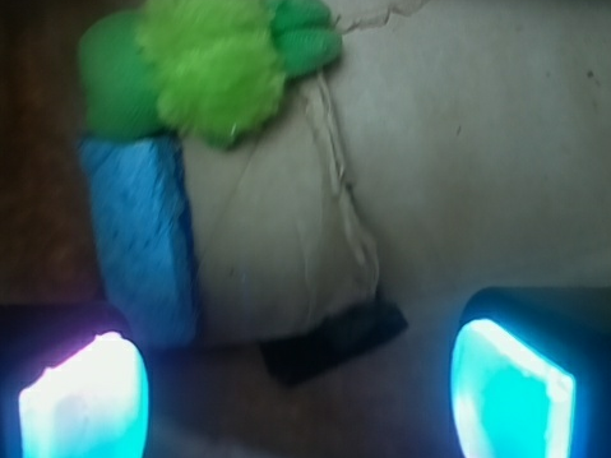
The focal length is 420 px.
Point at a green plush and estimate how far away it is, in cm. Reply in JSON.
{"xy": [207, 61], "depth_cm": 11.6}
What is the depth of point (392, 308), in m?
0.151
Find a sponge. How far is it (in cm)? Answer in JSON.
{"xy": [140, 240], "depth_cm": 14.7}
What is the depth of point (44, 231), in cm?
15.9
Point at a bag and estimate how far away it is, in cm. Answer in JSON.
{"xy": [500, 165], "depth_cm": 14.2}
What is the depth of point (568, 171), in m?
0.137
